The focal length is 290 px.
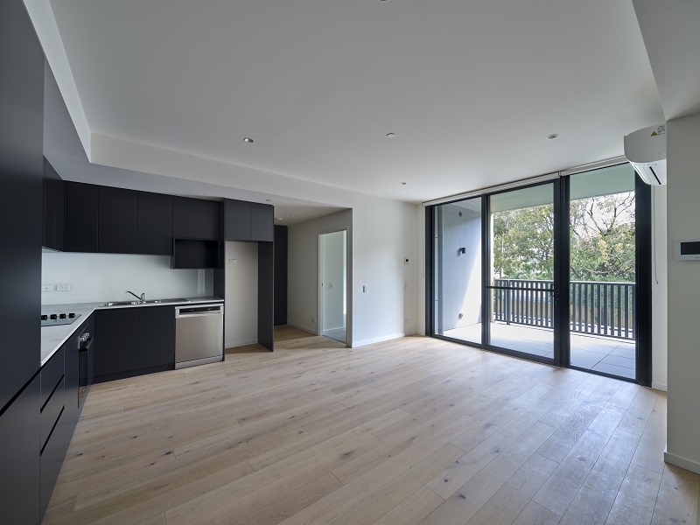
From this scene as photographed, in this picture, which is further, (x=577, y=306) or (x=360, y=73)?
(x=577, y=306)

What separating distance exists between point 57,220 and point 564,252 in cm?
606

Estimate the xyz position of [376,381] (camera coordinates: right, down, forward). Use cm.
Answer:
(32, 140, 345)

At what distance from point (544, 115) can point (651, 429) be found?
2.76 metres

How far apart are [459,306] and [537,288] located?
147 centimetres

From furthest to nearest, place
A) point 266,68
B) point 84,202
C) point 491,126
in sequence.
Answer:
point 84,202
point 491,126
point 266,68

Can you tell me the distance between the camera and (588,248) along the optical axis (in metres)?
3.74

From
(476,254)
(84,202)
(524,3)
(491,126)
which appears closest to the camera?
(524,3)

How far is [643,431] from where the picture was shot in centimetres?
239

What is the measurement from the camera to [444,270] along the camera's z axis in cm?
555

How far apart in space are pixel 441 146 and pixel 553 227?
2175mm

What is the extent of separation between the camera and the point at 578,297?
12.8ft

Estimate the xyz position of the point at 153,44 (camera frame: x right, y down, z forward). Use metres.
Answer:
(-1.16, -1.29, 1.73)

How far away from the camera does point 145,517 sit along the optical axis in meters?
1.57

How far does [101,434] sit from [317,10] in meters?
3.36

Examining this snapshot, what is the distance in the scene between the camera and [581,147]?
3094 millimetres

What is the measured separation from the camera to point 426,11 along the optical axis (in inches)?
58.5

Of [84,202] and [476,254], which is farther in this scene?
[476,254]

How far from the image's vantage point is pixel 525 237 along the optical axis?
4.34 m

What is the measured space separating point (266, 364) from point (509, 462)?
120 inches

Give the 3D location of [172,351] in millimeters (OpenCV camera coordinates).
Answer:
(-2304, 1155, 3785)

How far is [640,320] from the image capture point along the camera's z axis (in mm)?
3314

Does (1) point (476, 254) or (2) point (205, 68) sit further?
(1) point (476, 254)
